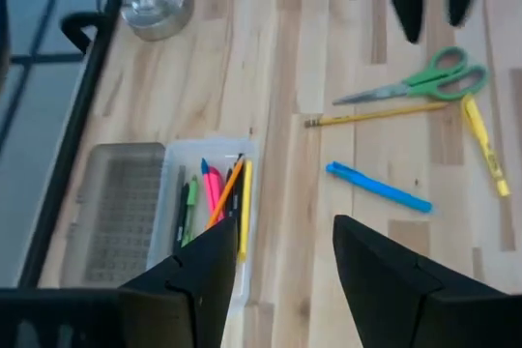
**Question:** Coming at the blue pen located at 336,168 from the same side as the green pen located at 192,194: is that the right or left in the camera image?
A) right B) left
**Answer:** B

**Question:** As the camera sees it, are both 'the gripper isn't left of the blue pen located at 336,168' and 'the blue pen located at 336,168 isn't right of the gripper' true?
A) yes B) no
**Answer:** B

